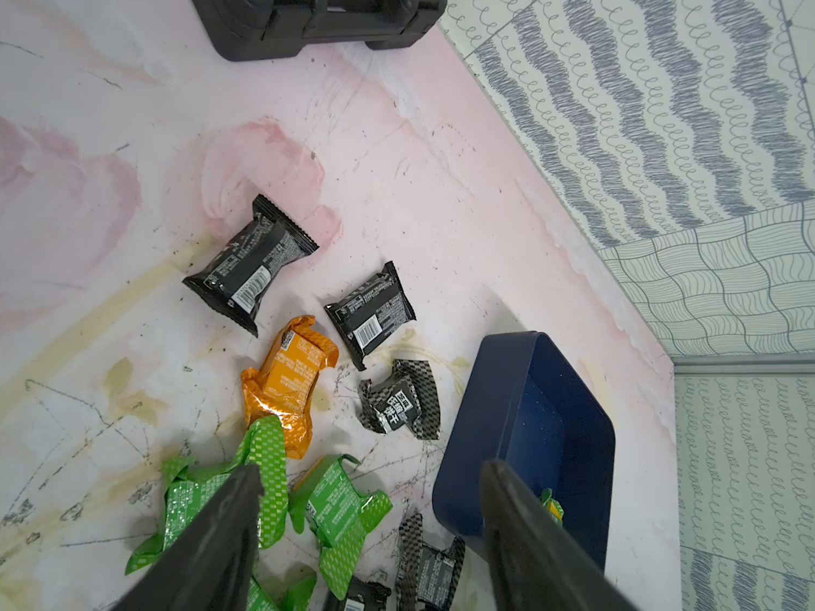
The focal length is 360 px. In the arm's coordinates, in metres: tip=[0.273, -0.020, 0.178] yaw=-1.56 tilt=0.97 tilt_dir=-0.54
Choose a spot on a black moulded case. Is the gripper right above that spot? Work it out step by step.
Black moulded case: at (308, 1)
Spot straight below the gripper: (206, 439)
Error right in the picture ≈ 0.012 m
Error up in the picture ≈ 0.263 m
Picture right, in the arm's axes = (cos(yaw), sin(yaw)) = (cos(-1.56), sin(-1.56)) = (0.011, -1.000)
Picture up, in the arm's axes = (-sin(yaw), cos(yaw)) = (1.000, 0.011)
Move = error right × picture right + error up × picture up = 0.012 × (0.011, -1.000) + 0.263 × (1.000, 0.011) = (0.263, -0.009) m
New position = tip + move = (0.273, -0.020) + (0.263, -0.009) = (0.536, -0.029) m
Distance to move = √(0.263² + (-0.009)²) = 0.263 m
Lined up (within 0.02 m)? 0.263 ≥ 0.02, so no
